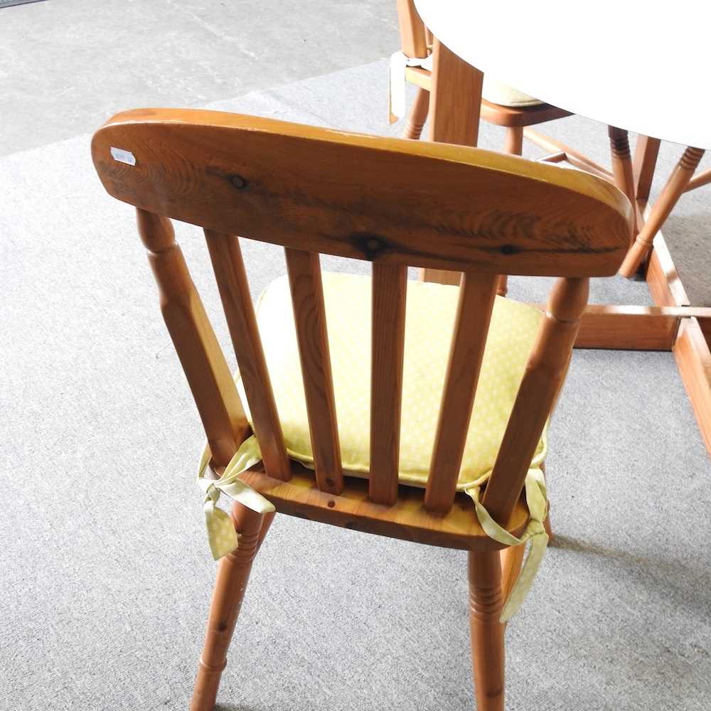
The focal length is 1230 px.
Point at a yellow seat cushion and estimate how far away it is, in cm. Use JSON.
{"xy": [417, 372], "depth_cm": 133.2}
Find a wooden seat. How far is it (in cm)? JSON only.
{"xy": [382, 515], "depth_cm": 123.2}
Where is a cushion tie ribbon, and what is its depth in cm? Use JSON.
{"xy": [527, 535], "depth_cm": 123.8}
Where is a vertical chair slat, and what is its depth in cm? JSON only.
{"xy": [194, 340], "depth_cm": 115.9}
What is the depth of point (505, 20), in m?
1.488
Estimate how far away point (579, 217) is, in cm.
92.2
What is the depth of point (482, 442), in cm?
125.8
